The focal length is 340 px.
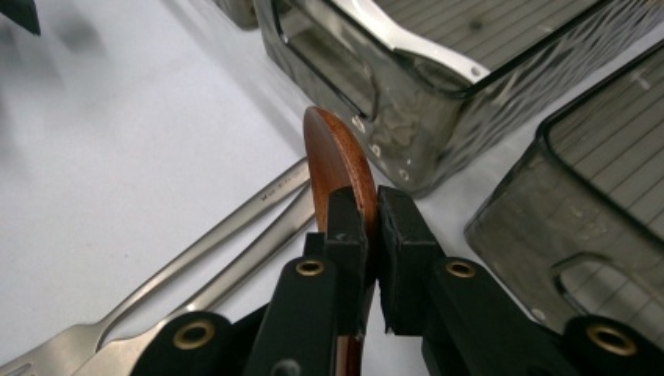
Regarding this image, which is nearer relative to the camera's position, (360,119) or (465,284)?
(465,284)

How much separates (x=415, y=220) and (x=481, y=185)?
0.373 ft

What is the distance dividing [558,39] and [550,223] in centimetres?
6.6

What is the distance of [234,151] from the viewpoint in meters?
0.20

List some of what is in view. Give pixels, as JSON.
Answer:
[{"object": "wooden spoon", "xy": [337, 166]}]

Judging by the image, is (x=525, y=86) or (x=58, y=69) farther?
(x=58, y=69)

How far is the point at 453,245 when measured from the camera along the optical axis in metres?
0.16

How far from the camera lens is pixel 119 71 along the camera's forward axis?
0.774 ft

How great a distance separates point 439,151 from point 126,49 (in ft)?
0.78

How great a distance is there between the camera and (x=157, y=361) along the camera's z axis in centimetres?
5.0

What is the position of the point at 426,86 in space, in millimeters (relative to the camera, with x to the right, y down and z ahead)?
(31, -33, 111)

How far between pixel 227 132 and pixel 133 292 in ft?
0.32

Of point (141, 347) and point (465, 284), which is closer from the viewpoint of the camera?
point (465, 284)

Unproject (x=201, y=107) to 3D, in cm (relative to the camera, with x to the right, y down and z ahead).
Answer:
(-8.2, -5.1, 21.4)

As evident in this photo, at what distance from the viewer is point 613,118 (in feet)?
0.63

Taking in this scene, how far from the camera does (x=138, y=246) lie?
171 millimetres

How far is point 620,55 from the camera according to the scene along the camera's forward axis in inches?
8.51

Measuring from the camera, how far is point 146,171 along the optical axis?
0.19 meters
